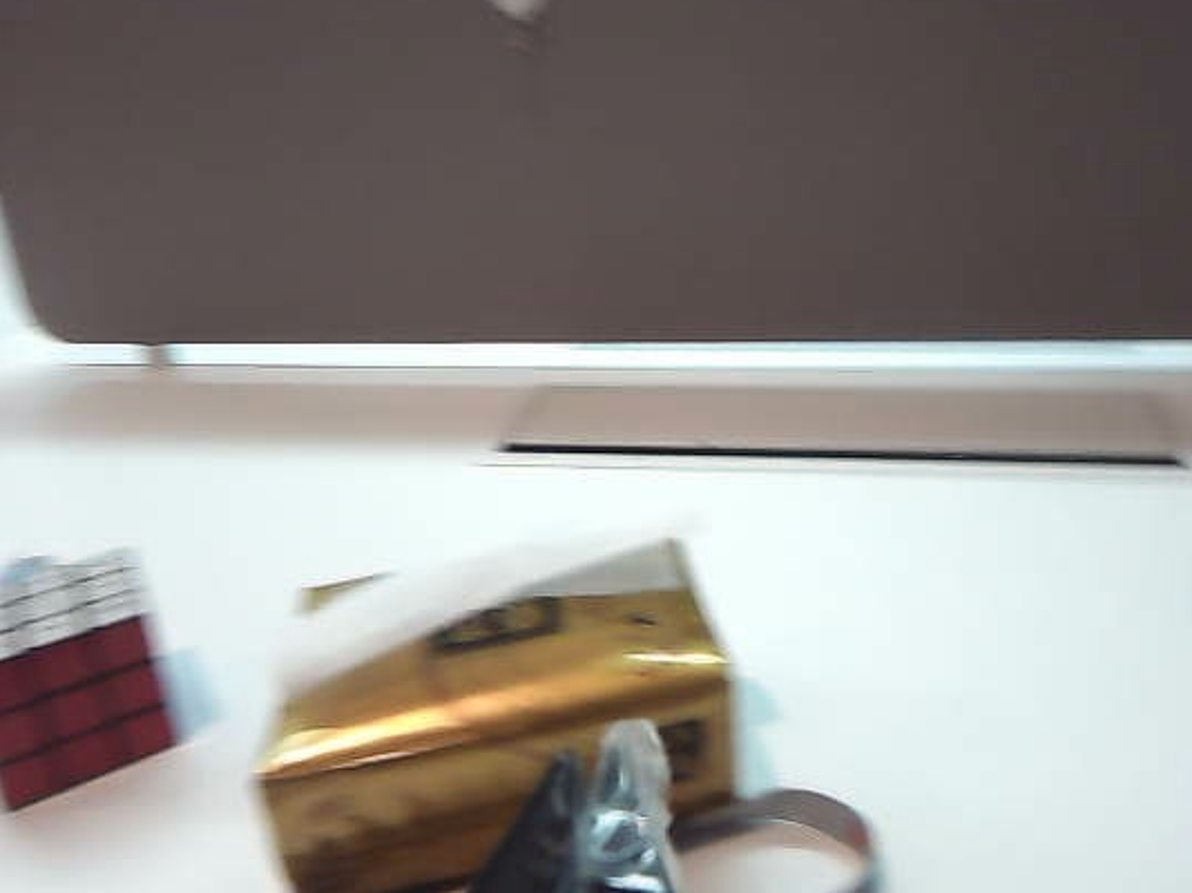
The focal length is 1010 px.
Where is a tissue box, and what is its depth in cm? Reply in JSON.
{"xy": [498, 715], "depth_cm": 28.8}
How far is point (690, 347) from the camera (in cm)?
68.5
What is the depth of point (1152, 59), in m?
0.559
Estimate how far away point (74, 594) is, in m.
0.363
